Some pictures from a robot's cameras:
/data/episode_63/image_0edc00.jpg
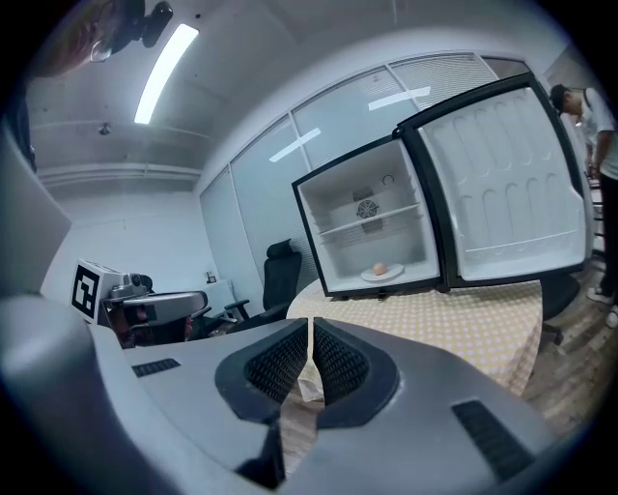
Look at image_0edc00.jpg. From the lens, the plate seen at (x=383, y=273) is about 48.5 cm away.
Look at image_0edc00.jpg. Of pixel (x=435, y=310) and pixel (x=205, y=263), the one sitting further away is pixel (x=205, y=263).
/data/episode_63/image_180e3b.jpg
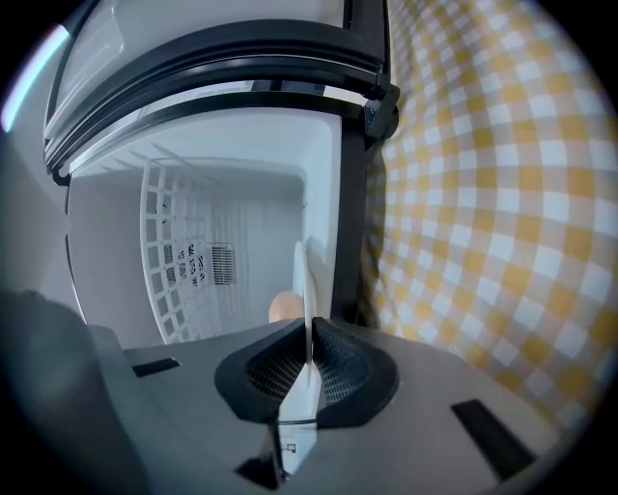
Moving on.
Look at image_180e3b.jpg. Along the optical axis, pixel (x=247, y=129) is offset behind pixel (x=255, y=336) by 2.9 cm.
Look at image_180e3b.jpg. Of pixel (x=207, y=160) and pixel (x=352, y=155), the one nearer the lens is pixel (x=352, y=155).
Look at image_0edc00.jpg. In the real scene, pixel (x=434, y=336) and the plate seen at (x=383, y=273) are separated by 28.6 cm, point to point.
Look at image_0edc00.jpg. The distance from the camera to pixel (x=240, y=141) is 160.7 cm.
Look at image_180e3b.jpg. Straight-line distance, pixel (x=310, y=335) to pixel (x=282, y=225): 24.2 cm.
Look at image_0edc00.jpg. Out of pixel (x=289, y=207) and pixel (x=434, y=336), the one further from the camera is pixel (x=289, y=207).
